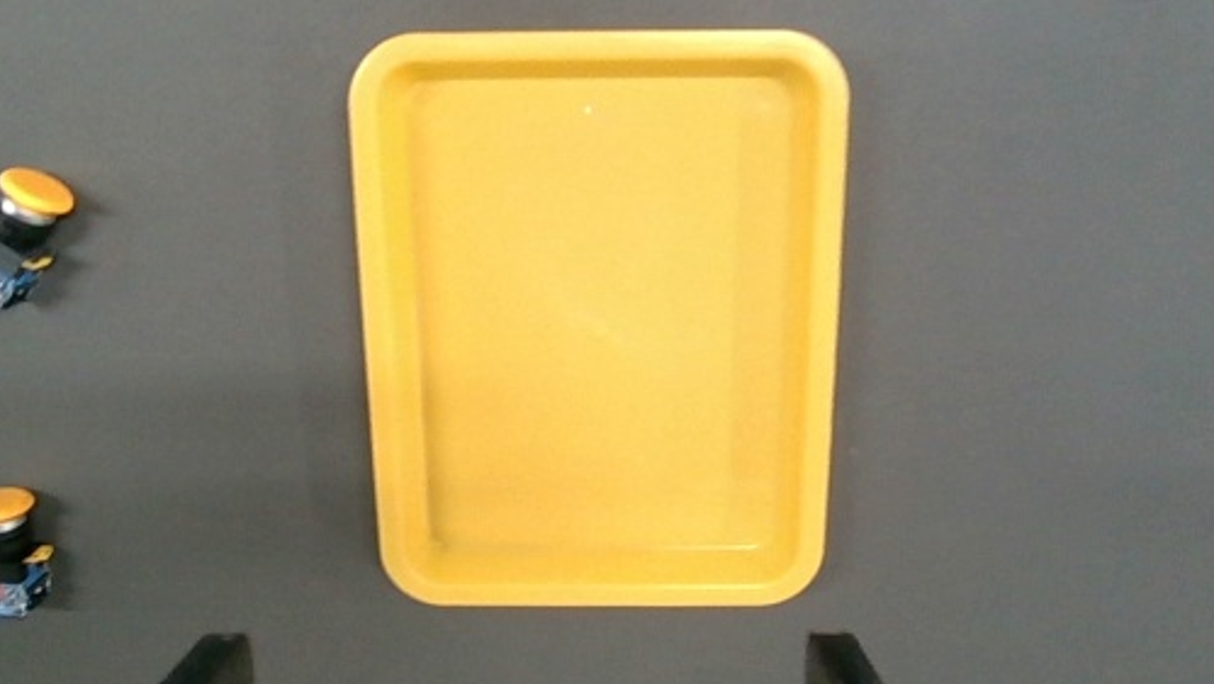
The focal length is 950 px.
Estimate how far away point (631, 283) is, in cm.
55.1
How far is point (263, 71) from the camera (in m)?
0.532
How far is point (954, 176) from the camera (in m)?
0.532
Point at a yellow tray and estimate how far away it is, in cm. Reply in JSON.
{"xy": [599, 45], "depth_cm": 49.8}
